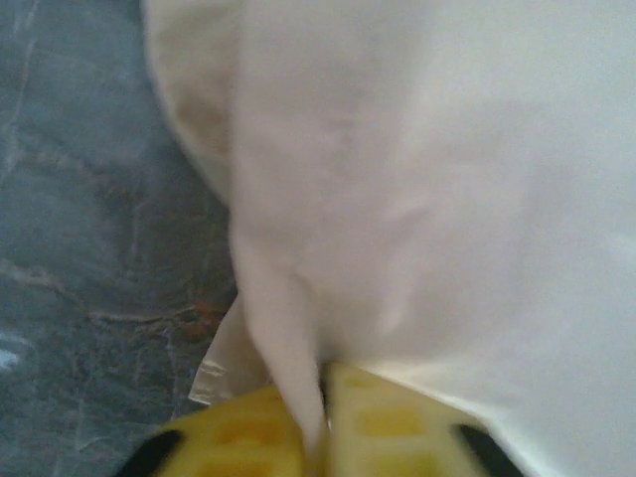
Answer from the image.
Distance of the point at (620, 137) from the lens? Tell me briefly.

Roughly 11.3 centimeters.

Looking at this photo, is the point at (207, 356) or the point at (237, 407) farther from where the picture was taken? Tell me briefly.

The point at (207, 356), I'd say.

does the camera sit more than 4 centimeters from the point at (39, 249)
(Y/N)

Y

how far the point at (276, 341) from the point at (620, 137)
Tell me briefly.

Looks like 11.4 centimeters.

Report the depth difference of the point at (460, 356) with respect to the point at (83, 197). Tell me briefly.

Close to 2.0 centimeters.

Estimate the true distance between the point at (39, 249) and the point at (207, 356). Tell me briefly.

Somewhere around 4.6 centimeters.

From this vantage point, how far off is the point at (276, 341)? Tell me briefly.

The point at (276, 341) sits about 9.4 centimeters away.

